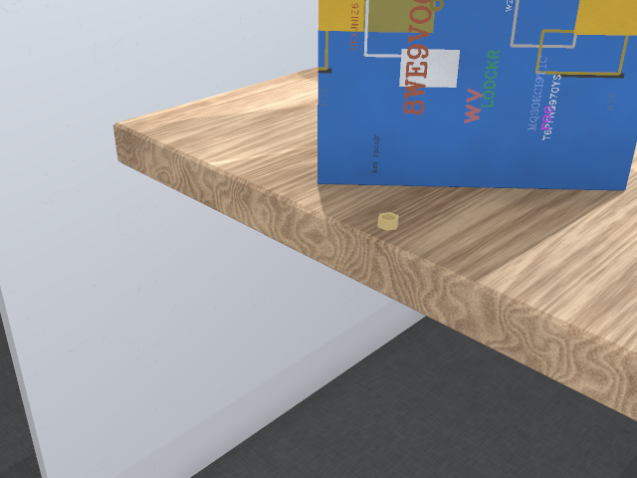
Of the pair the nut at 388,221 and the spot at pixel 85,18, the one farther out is the spot at pixel 85,18.
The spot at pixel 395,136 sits 15.3 inches from the camera.
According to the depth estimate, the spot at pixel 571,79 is 14.5 inches from the camera.
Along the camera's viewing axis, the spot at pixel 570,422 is 47.6 inches out.
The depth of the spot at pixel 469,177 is 15.7 inches.
